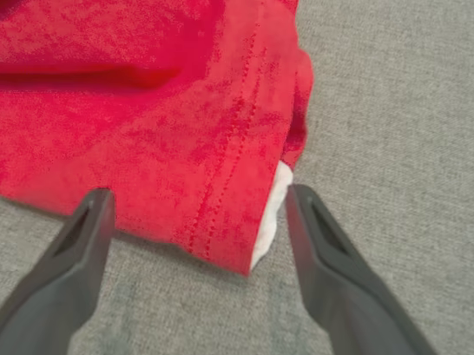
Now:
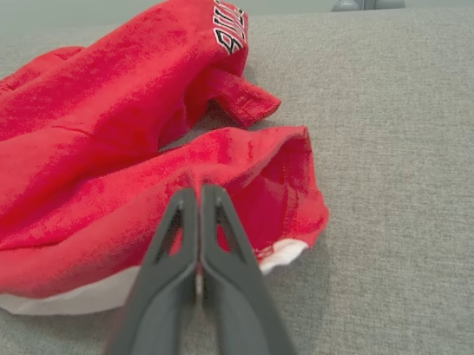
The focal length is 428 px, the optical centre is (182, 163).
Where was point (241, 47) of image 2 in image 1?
out of view
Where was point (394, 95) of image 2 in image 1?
[416, 6]
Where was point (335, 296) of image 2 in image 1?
hidden
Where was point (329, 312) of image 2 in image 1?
hidden
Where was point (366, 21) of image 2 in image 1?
out of view
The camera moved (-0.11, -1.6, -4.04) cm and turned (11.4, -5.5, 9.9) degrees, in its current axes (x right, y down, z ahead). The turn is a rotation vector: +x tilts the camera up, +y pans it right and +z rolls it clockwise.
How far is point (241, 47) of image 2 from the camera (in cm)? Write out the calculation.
In image 1: out of view, so can't triangulate
Depth by eye ≈ 22.3 cm
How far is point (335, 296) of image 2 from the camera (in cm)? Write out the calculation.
In image 1: hidden, so can't triangulate
Depth by eye ≈ 16.5 cm
